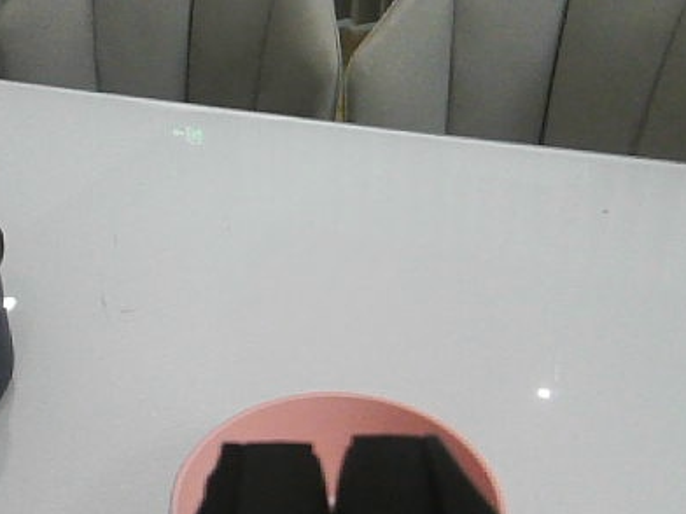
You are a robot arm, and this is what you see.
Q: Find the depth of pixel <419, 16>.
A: About 1079 mm from the camera.
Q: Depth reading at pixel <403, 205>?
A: 731 mm, roughly.
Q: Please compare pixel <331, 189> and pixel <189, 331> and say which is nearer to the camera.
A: Should be pixel <189, 331>.
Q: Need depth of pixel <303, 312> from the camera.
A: I'd say 580 mm.
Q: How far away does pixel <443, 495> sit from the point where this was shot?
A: 95 mm from the camera.
